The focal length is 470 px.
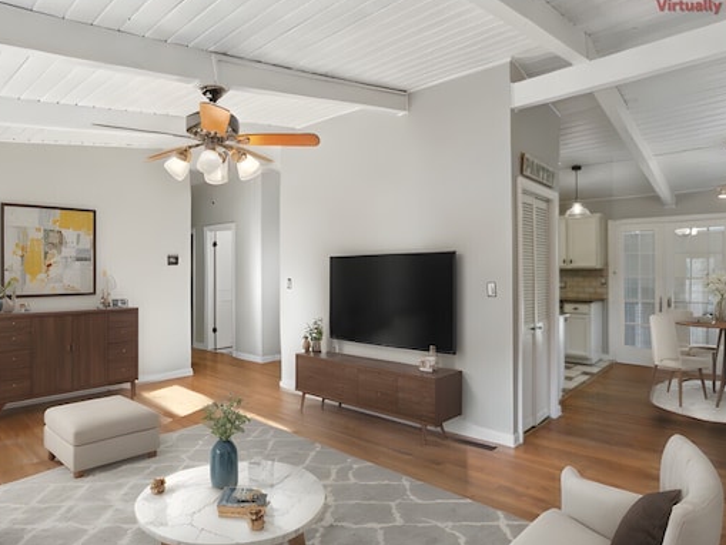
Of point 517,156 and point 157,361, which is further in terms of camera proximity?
point 157,361

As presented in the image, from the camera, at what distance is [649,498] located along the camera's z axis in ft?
5.11

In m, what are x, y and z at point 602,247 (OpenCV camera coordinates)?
(3.30, -0.34, 6.70)

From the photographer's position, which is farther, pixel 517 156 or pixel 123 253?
pixel 123 253

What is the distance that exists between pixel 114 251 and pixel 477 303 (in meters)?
4.24

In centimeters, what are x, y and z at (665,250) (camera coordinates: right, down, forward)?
(305, -22, 494)

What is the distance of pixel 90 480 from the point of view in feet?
10.1

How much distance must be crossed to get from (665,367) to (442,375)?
276cm

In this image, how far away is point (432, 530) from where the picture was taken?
8.40 feet

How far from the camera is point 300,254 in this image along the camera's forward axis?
17.7 ft

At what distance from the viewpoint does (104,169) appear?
5.41 meters

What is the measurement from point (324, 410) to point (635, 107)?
4.05 metres

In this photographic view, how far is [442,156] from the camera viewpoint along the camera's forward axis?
4.17 meters

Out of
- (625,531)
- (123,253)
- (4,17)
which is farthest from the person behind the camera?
(123,253)

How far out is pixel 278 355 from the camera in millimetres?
7423

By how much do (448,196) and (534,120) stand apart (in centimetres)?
100

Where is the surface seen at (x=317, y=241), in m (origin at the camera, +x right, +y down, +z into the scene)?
(-0.51, -0.34, 5.22)

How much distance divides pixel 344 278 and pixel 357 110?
5.59ft

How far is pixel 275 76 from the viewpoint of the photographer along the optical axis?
3491mm

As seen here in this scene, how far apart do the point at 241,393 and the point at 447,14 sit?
4291 millimetres

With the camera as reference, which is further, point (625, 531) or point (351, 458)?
point (351, 458)

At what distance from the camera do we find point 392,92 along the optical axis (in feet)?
14.0

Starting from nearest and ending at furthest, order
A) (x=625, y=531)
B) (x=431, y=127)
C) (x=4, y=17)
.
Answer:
1. (x=625, y=531)
2. (x=4, y=17)
3. (x=431, y=127)
